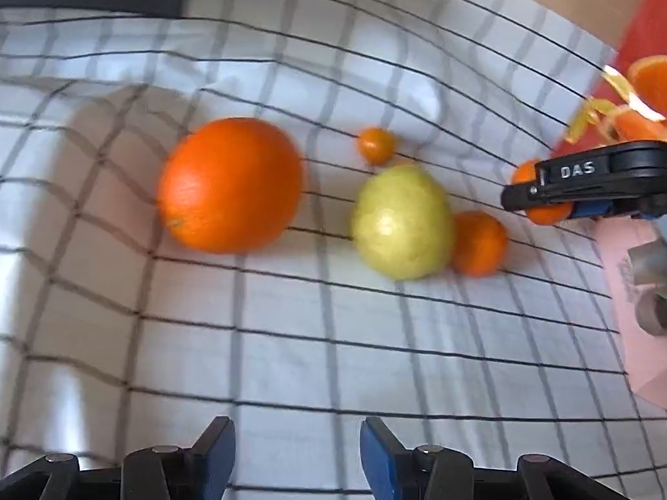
Measure the width of the yellow-green fruit at (403, 227) from the image.
2.3 inches
Depth of the yellow-green fruit at (403, 227) from the viewer?
9.8 inches
Looking at this photo, what's the depth of the small orange at (377, 143)?
13.5 inches
